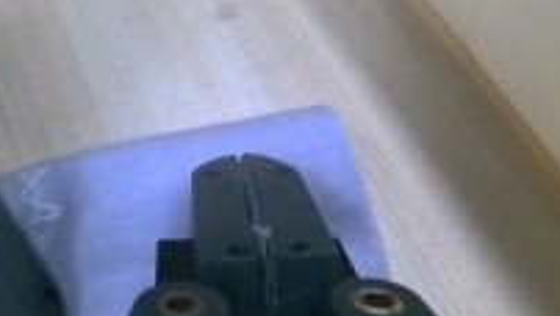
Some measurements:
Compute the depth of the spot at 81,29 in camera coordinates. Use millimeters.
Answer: 161 mm
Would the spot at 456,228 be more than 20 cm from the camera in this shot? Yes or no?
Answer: no
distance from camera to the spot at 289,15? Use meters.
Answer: 0.165 m
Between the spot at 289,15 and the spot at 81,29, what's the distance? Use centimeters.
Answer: 5.7 cm
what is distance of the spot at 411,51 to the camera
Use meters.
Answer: 0.160 m
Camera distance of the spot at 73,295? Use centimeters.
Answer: 11.1 cm
